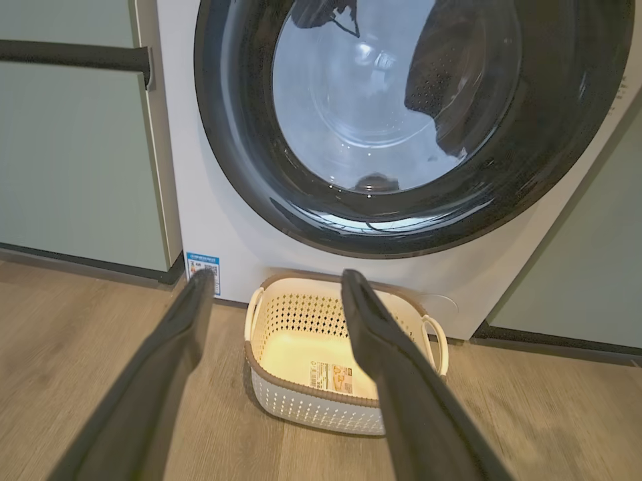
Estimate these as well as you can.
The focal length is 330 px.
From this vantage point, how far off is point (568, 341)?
About 28.3 inches

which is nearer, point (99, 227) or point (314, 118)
Point (314, 118)

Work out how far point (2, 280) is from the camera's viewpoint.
About 27.1 inches

